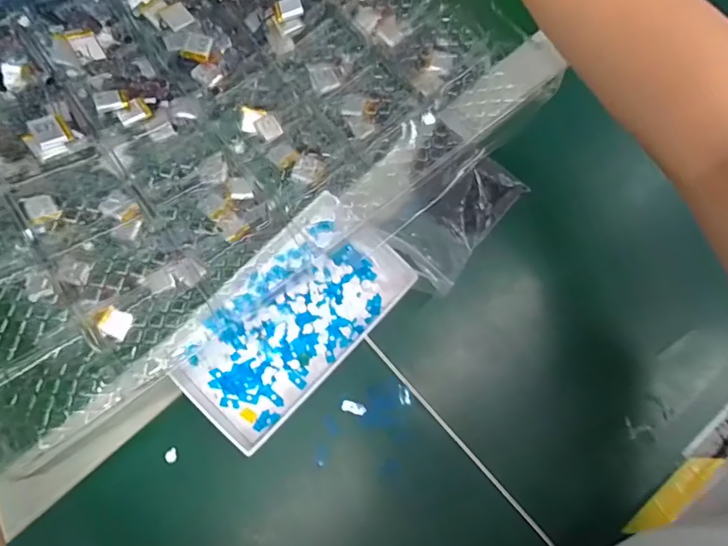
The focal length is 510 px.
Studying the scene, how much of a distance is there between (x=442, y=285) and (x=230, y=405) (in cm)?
17.8

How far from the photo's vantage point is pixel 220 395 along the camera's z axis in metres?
0.373

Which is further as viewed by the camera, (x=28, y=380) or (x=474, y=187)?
(x=474, y=187)

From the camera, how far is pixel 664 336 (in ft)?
1.260

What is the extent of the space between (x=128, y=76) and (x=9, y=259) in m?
0.163

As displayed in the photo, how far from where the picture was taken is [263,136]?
0.425m

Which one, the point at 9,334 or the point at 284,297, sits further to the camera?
the point at 284,297

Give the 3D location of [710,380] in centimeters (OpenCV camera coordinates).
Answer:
(24.5, 7.6, 35.8)

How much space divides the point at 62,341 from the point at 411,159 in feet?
0.843

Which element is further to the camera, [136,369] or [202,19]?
[202,19]

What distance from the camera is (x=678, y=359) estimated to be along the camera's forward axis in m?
0.377

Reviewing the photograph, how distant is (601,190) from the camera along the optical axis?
395 mm

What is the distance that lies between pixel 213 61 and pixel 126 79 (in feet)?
0.219

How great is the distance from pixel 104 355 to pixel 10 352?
56 mm

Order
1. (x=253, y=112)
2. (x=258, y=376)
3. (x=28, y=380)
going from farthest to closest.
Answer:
(x=253, y=112), (x=258, y=376), (x=28, y=380)

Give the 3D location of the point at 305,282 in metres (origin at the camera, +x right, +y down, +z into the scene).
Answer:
(-0.045, 0.007, 0.391)

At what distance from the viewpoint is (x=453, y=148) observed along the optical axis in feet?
1.146

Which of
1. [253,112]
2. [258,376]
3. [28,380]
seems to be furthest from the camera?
[253,112]

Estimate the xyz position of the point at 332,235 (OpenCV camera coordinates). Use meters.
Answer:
(-0.024, -0.030, 0.397)

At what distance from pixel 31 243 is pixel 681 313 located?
453 mm

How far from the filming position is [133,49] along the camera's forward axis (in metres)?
0.398

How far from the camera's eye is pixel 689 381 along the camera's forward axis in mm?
369

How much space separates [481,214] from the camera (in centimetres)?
39.3
